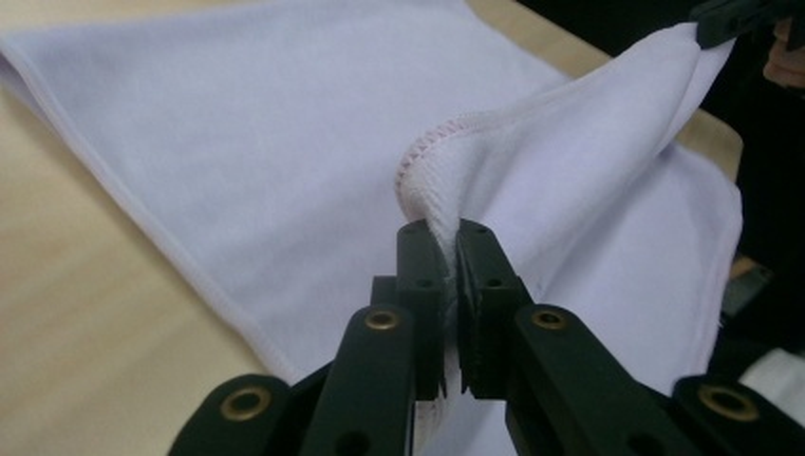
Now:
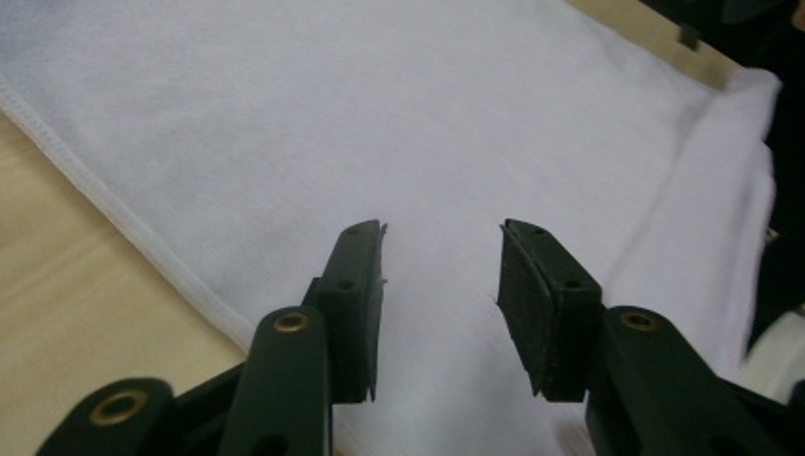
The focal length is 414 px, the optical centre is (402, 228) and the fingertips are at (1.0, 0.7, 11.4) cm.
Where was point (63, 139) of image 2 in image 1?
[114, 170]
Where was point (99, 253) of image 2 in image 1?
[134, 262]
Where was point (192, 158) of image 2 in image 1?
[216, 186]
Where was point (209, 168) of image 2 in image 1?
[230, 194]
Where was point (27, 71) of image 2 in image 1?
[92, 119]
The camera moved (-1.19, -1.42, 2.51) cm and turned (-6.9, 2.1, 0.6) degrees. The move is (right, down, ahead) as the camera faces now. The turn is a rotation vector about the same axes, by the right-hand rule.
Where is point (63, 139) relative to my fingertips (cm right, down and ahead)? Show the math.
In image 1: (114, 170)
Lens distortion: small
With the camera's turn undone = (114, 170) rotated by (6.9, -2.1, -0.6) degrees = (82, 119)
Shift in y = 119 - 139 = -20 px
Pixels from centre = 119 - 228 = -109 px
Depth = (focal length · move down - pixels from centre · move ahead) / shift = (414 · (-1.42) - (-109) · 2.51) / (-20) = (-587.88 - (-273.59)) / (-20) = -314.29 / (-20) = 15.7 cm
Right of the camera = (x - centre x) · depth / focal length = (63 - 402) · 15.7 / 414 = -12.9 cm
Down from the camera = (y - centre y) · depth / focal length = (139 - 228) · 15.7 / 414 = -3.4 cm
Offset = (right, down, depth) - fingertips = (-12.9, -3.4, 15.7) - (1.0, 0.7, 11.4) = (-13.9, -4.1, 4.3) cm
Would closing now pinch that exact spot? no
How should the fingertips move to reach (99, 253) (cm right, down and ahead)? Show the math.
In image 1: (134, 262)
Lens distortion: small
With the camera's turn undone = (134, 262) rotated by (6.9, -2.1, -0.6) degrees = (113, 215)
Shift in y = 215 - 253 = -38 px
Pixels from centre = 215 - 228 = -13 px
Depth = (focal length · move down - pixels from centre · move ahead) / shift = (414 · (-1.42) - (-13) · 2.51) / (-38) = (-587.88 - (-32.63)) / (-38) = -555.25 / (-38) = 14.6 cm
Right of the camera = (x - centre x) · depth / focal length = (99 - 402) · 14.6 / 414 = -10.7 cm
Down from the camera = (y - centre y) · depth / focal length = (253 - 228) · 14.6 / 414 = 0.9 cm
Offset = (right, down, depth) - fingertips = (-10.7, 0.9, 14.6) - (1.0, 0.7, 11.4) = (-11.7, 0.2, 3.2) cm
Would closing now pinch that exact spot? no
